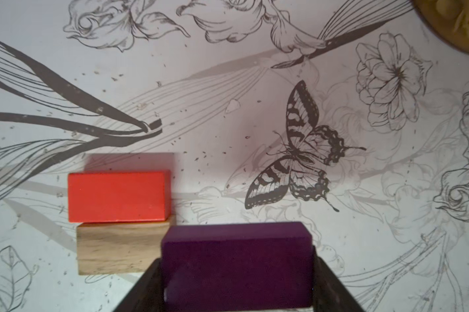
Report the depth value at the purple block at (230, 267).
8.7cm
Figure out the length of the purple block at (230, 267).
5.9cm
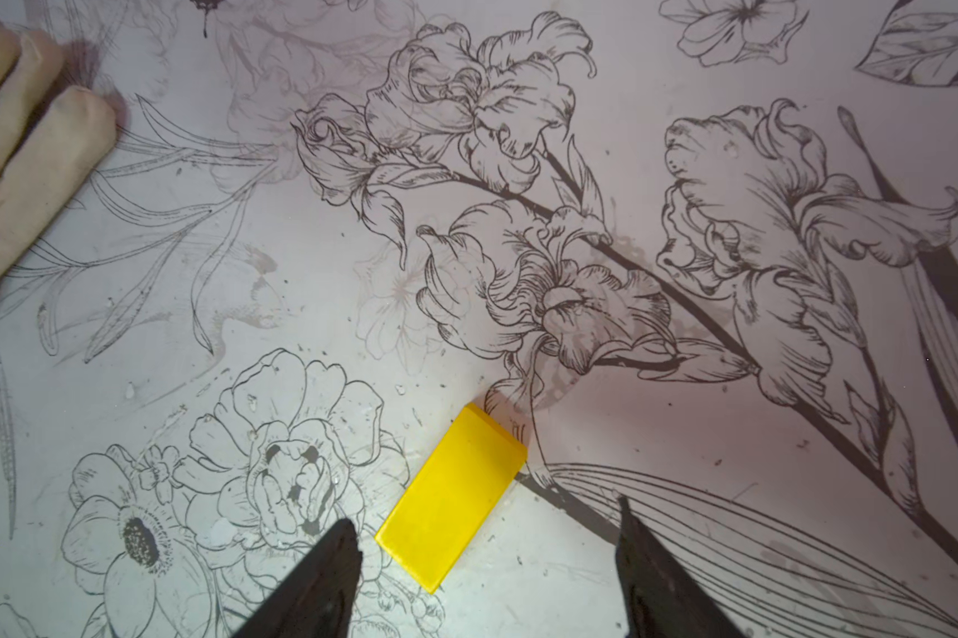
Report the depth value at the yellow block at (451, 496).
14.3cm
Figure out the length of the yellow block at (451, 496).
6.2cm
